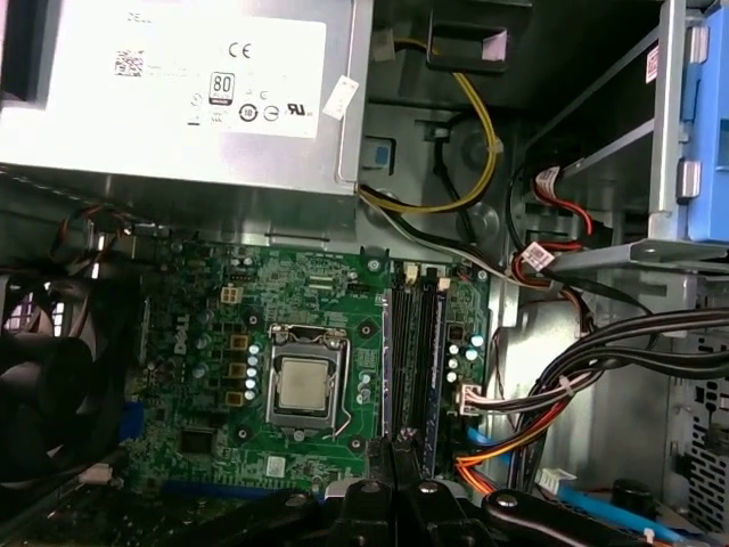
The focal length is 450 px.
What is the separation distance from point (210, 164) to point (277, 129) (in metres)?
0.027

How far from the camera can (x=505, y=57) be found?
0.166m

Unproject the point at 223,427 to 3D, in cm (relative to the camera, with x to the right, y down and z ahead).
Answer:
(-9.2, 9.8, 29.6)

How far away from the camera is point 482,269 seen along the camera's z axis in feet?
0.990

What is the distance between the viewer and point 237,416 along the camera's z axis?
0.297 m

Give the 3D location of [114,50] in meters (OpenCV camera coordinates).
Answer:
(-0.089, -0.082, 0.161)

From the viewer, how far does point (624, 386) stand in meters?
0.321

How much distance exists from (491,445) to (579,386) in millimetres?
59

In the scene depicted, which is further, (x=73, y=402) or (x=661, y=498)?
(x=661, y=498)

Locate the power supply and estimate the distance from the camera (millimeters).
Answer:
(170, 90), 160 millimeters

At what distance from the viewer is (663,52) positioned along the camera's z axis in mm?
162

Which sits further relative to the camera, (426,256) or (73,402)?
(426,256)

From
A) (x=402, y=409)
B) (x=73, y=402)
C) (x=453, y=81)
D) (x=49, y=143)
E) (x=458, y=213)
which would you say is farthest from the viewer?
(x=458, y=213)

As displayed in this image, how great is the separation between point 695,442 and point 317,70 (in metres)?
0.334

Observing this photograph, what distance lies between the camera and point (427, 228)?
1.024 feet

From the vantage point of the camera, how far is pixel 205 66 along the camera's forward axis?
16.1 cm

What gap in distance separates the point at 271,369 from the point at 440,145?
0.191 metres

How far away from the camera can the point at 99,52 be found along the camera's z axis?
160mm

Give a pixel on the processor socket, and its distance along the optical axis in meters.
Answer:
(305, 386), 0.293 meters
